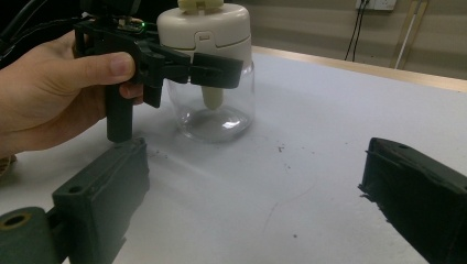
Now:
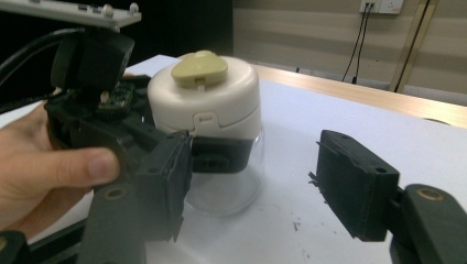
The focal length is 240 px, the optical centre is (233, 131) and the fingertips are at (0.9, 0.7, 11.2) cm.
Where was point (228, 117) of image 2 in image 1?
[223, 39]
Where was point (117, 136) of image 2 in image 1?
[134, 40]
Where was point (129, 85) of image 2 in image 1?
[141, 23]
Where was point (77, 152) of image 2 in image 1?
[101, 56]
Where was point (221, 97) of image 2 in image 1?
[218, 21]
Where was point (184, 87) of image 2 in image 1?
[187, 14]
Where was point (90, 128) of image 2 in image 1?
[113, 35]
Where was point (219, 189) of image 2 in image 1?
[212, 120]
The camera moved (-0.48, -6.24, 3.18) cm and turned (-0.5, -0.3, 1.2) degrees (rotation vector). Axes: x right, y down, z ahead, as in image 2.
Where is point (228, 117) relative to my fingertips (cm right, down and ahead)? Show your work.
Same point in image 1: (223, 39)
Lens distortion: small
Corrected for the turn = (223, 39) rotated by (0.5, 0.3, -1.2) degrees = (222, 37)
Shift in y = 37 - 117 = -80 px
Pixels from centre = 37 - 131 = -94 px
Depth = (focal length * move down - pixels from centre * move ahead) / shift = (240 * (-6.24) - (-94) * 3.18) / (-80) = (-1497.6 - (-298.92)) / (-80) = -1198.68 / (-80) = 15.0 cm
Right of the camera = (x - centre x) * depth / focal length = (228 - 233) * 15.0 / 240 = -0.3 cm
Down from the camera = (y - centre y) * depth / focal length = (117 - 131) * 15.0 / 240 = -0.9 cm
Offset = (right, down, depth) - fingertips = (-0.3, -0.9, 15.0) - (0.9, 0.7, 11.2) = (-1.2, -1.6, 3.8) cm
Is that point where the fingertips would close? no
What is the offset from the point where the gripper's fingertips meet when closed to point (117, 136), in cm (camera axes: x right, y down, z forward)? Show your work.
Same point in image 1: (134, 40)
Lens distortion: small
Corrected for the turn = (134, 40) rotated by (0.5, 0.3, -1.2) degrees = (133, 40)
Shift in y = 40 - 136 = -96 px
Pixels from centre = 40 - 131 = -91 px
Depth = (focal length * move down - pixels from centre * move ahead) / shift = (240 * (-6.24) - (-91) * 3.18) / (-96) = (-1497.6 - (-289.38)) / (-96) = -1208.22 / (-96) = 12.6 cm
Right of the camera = (x - centre x) * depth / focal length = (117 - 233) * 12.6 / 240 = -6.1 cm
Down from the camera = (y - centre y) * depth / focal length = (136 - 131) * 12.6 / 240 = 0.3 cm
Offset = (right, down, depth) - fingertips = (-6.1, 0.3, 12.6) - (0.9, 0.7, 11.2) = (-7.0, -0.4, 1.4) cm
Is that point where the fingertips would close? no
